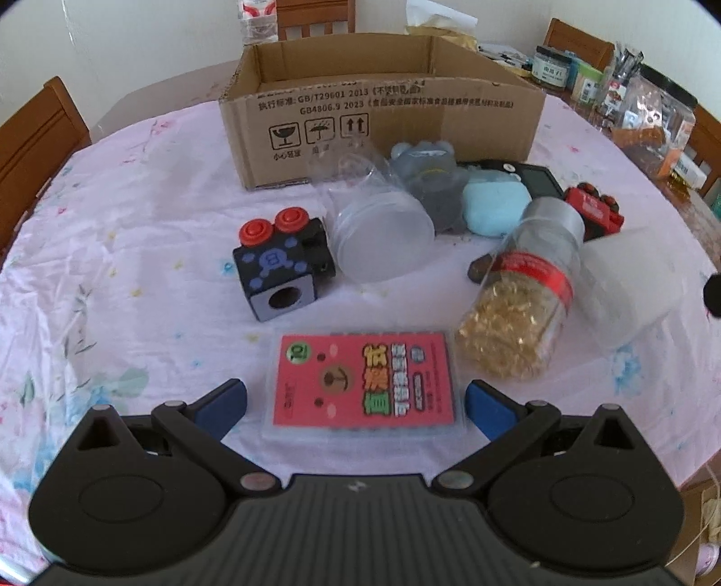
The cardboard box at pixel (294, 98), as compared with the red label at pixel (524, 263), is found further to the left in the image.
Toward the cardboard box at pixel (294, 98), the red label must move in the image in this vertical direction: up.
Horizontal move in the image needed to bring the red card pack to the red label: right.
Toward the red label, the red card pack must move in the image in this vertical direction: up.
